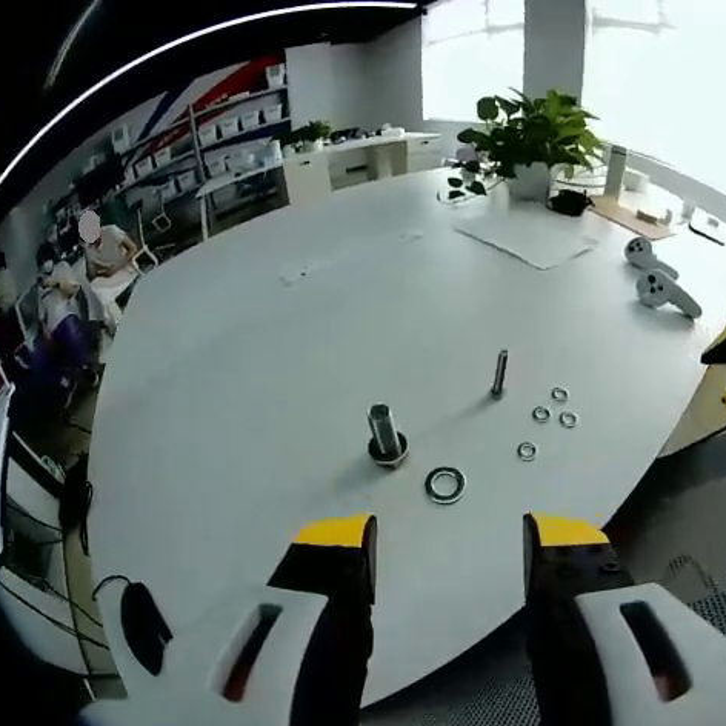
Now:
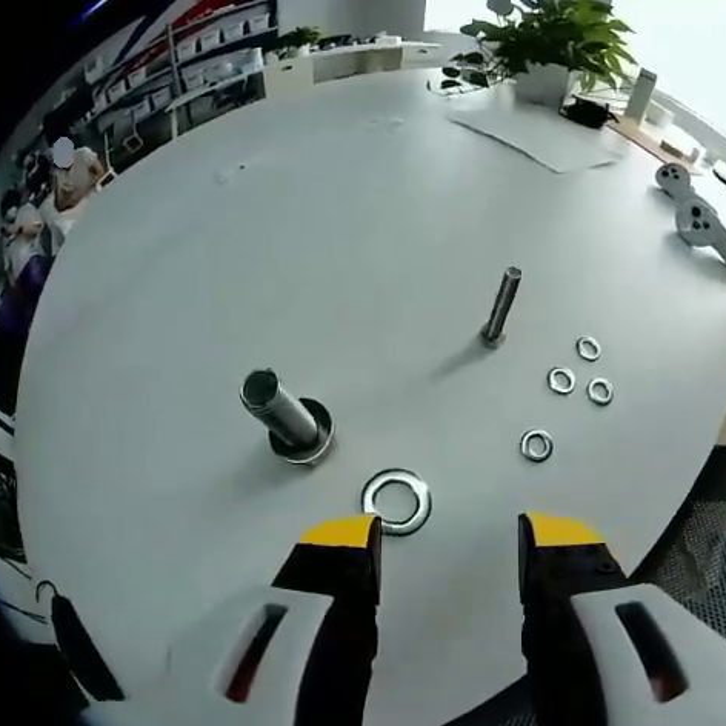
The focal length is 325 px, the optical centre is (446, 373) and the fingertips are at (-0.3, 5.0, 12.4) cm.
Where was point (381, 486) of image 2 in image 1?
[437, 476]
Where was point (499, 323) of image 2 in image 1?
[499, 384]
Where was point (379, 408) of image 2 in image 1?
[431, 435]
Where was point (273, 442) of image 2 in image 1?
[371, 450]
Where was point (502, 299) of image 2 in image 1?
[499, 370]
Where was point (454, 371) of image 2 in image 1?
[472, 413]
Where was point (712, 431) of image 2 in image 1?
[656, 448]
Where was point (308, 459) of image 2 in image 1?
[393, 461]
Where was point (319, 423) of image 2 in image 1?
[398, 440]
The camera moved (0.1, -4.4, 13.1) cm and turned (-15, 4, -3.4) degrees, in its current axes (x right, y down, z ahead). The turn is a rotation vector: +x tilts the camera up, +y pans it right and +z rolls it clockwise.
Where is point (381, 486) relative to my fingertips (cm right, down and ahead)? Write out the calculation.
Same point in image 1: (437, 476)
Lens distortion: small
With the camera's turn undone = (437, 476) rotated by (15, -4, 3.4) degrees = (412, 387)
Disparity in y = 387 − 486 = -99 px
Pixels from centre = 387 − 373 = 14 px
Depth = (focal length × move down − pixels from centre × move ahead) / disparity = (325 × (-4.4) − 14 × 13.1) / (-99) = (-1430 − 183.4) / (-99) = -1613.4 / (-99) = 16.3 cm
Right of the camera ≈ -3.4 cm
Down from the camera ≈ 6.0 cm
Offset = (right, down, depth) − fingertips = (-3.4, 6.0, 16.3) − (-0.3, 5.0, 12.4) = (-3.1, 1.0, 3.9) cm
If I closed now, would that point be between the fingertips? no
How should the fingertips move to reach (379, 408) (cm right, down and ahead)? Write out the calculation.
Same point in image 1: (431, 435)
Lens distortion: small
With the camera's turn undone = (431, 435) rotated by (15, -4, 3.4) degrees = (407, 348)
Disparity in y = 348 − 408 = -60 px
Pixels from centre = 348 − 373 = -25 px
Depth = (focal length × move down − pixels from centre × move ahead) / disparity = (325 × (-4.4) − (-25) × 13.1) / (-60) = (-1430 − (-327.5)) / (-60) = -1102.5 / (-60) = 18.4 cm
Right of the camera = (x − centre x) × depth / focal length = (379 − 446) × 18.4 / 325 = -3.8 cm
Down from the camera = (y − centre y) × depth / focal length = (408 − 373) × 18.4 / 325 = 2.0 cm
Offset = (right, down, depth) − fingertips = (-3.8, 2.0, 18.4) − (-0.3, 5.0, 12.4) = (-3.5, -3.0, 6.0) cm
If I closed now, would that point be between the fingertips? no
